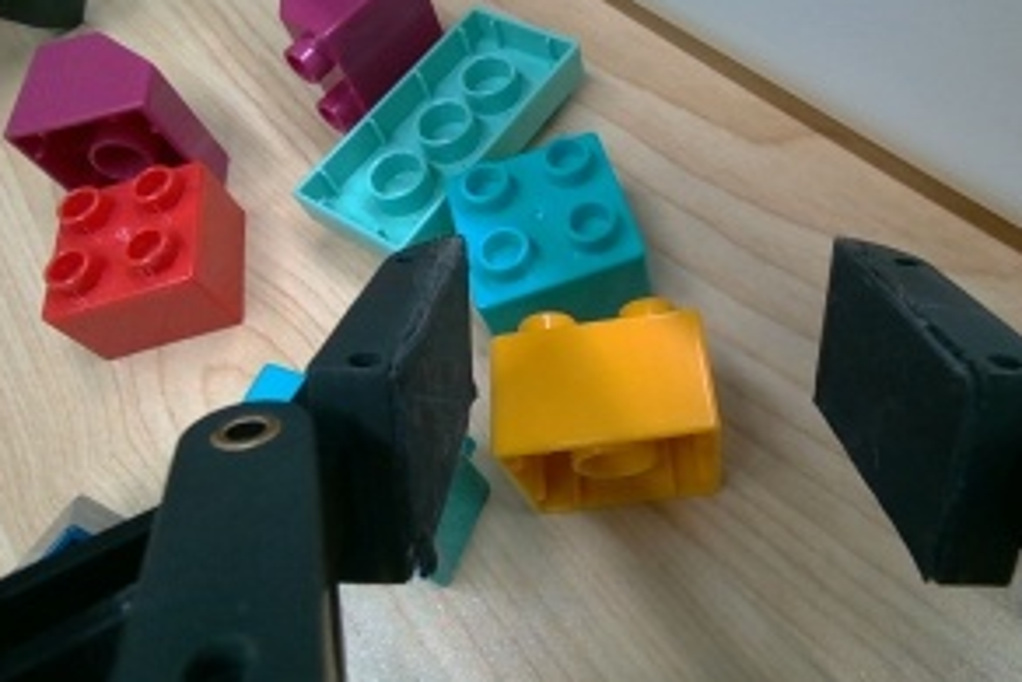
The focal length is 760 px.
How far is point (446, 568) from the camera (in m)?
0.126
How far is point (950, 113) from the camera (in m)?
0.126
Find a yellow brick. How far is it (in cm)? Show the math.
Location: (603, 407)
Edges: (491, 420), (716, 392)
Apparent size = √((716 - 491)² + (420 - 392)²) = 227 px
True size ≈ 3.2 cm
Distance from the camera = focal length × true size / apparent size = 760 × 3.2 / 227 = 10.7 cm
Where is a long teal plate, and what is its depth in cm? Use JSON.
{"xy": [442, 152], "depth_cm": 16.3}
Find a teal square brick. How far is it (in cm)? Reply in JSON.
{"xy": [547, 250], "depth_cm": 13.6}
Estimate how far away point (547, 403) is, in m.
0.108
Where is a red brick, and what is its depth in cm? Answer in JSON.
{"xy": [145, 257], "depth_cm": 15.2}
